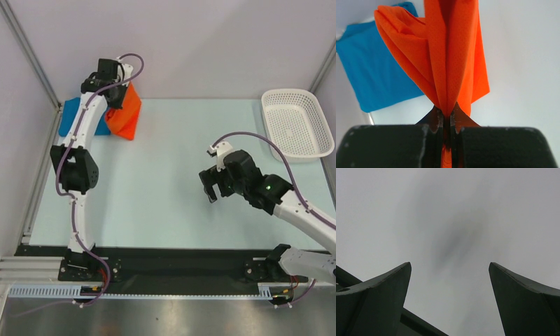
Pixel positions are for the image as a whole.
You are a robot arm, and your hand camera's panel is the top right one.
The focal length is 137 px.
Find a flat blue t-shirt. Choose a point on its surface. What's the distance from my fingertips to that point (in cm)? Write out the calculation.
Where the fingertips would meet: at (447, 101), depth ~ 14.9 cm
Flat blue t-shirt: at (374, 77), depth ~ 36.3 cm
Ahead = object depth - fingertip depth = 36.3 - 14.9 = 21.4 cm
Right of the fingertips ~ -19.7 cm
Down from the fingertips ~ -3.9 cm
Distance = sqrt(ahead**2 + right**2 + down**2) = sqrt(21.4**2 + (-19.7)**2 + (-3.9)**2) = 29.3 cm
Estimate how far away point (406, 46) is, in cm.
11.5
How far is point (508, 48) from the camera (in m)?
0.290
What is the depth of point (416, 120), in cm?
36.8
